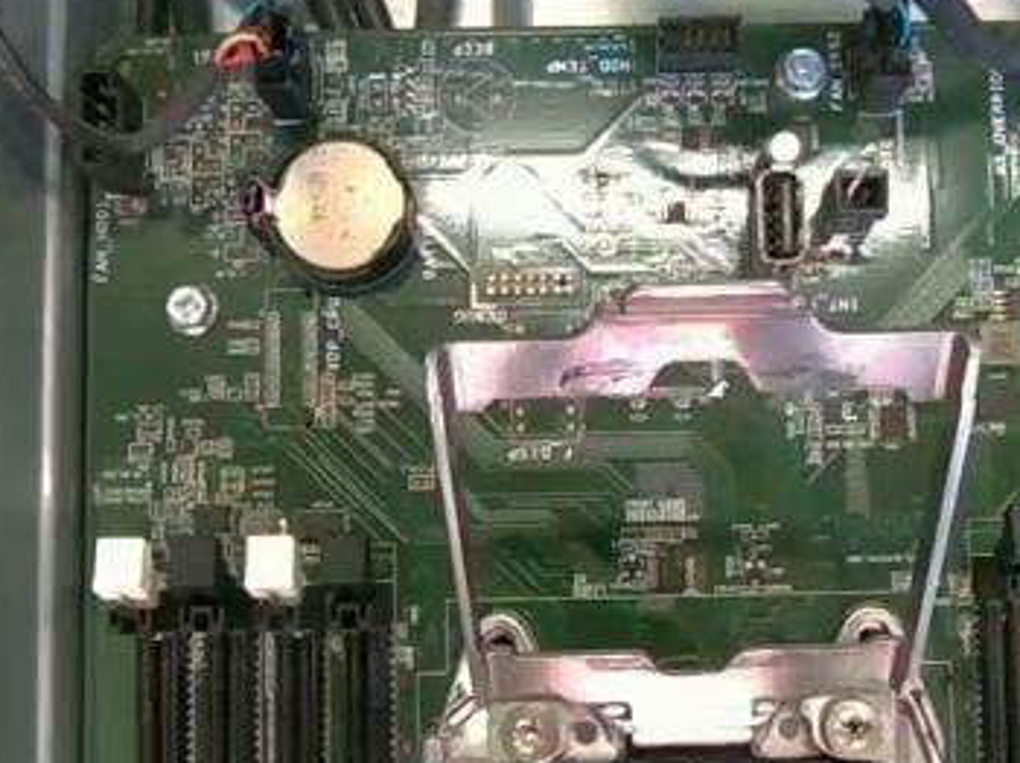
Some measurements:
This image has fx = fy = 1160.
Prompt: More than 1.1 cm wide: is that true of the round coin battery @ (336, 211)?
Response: Yes.

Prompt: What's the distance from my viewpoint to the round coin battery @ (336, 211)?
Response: Roughly 0.172 m.

